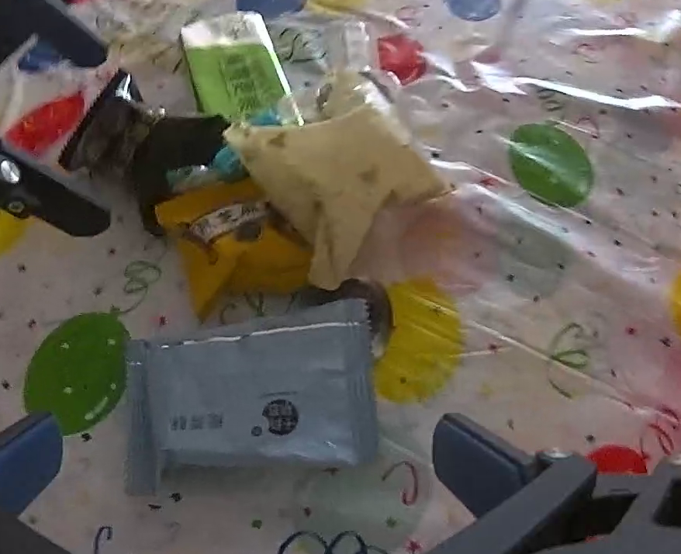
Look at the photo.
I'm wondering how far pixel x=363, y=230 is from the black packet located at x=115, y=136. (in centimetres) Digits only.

11.6

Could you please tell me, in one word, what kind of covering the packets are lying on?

Tablecloth

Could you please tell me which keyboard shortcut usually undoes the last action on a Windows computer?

Ctrl + Z

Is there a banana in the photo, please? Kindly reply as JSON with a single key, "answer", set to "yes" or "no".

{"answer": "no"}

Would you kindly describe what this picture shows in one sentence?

Several wrapped packets in various colours lie in a loose pile on a festive, balloon-patterned covering, with parts of dark grippers visible at the edges.

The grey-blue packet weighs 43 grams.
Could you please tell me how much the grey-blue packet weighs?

43 grams

